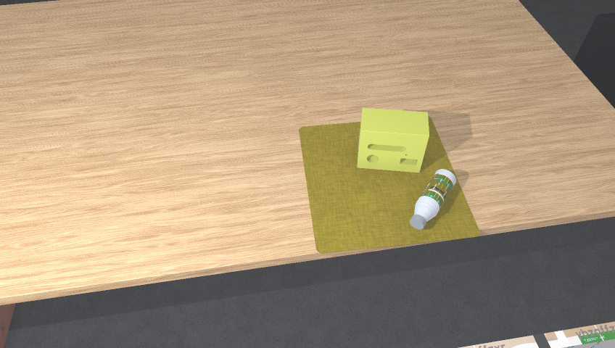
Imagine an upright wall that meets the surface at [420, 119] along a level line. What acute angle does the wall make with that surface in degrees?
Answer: 90°
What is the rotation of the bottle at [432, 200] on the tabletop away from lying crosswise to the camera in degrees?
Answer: 56°
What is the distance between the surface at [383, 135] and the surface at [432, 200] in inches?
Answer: 7 inches
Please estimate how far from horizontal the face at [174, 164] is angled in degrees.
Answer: 0°
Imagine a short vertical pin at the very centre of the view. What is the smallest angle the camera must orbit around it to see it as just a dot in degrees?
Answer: 40°
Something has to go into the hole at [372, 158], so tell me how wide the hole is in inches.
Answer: 1 inch
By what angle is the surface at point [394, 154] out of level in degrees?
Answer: 88°
